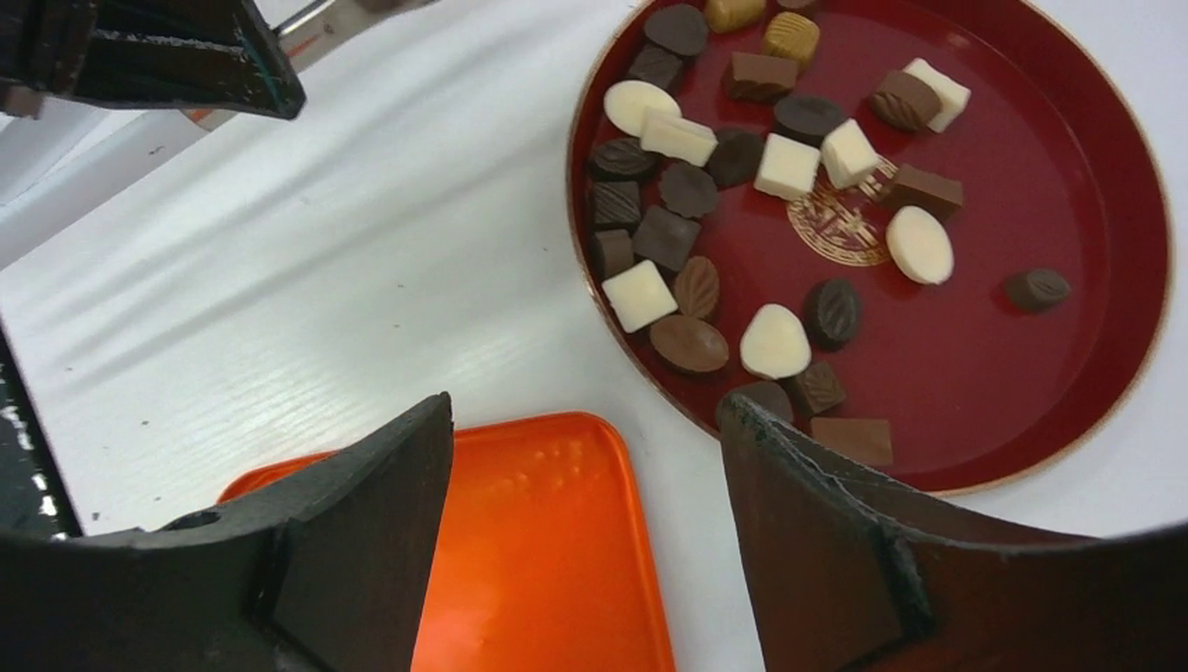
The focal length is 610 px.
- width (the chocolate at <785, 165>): 28 mm
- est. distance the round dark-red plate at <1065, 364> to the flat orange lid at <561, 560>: 267 mm
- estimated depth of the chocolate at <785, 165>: 302 mm
